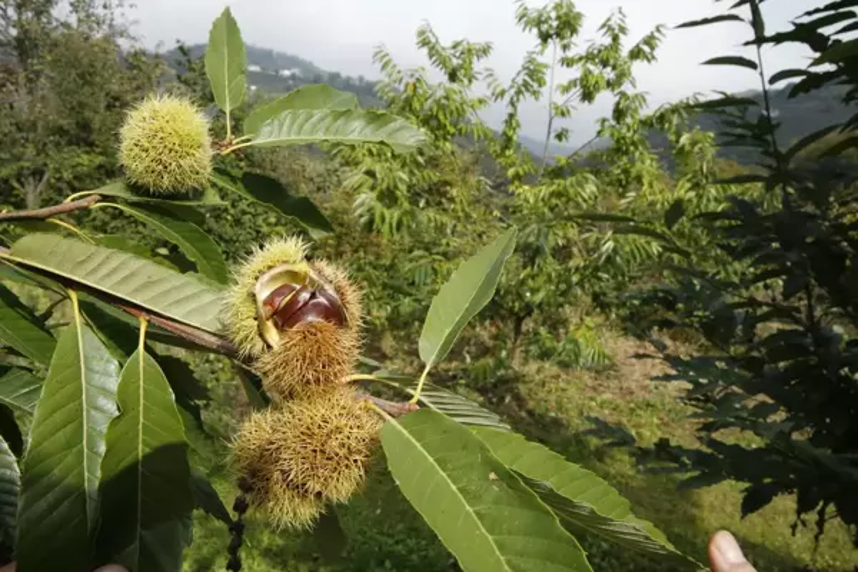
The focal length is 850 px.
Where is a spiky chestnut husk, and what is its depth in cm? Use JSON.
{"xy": [303, 323], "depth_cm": 45.0}
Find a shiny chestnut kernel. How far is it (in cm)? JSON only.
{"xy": [302, 306], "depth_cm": 46.1}
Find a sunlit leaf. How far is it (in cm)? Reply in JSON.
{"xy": [579, 496], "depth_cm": 40.5}
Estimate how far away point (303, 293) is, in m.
0.464
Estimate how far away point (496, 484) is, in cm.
37.2
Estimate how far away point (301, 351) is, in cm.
43.6
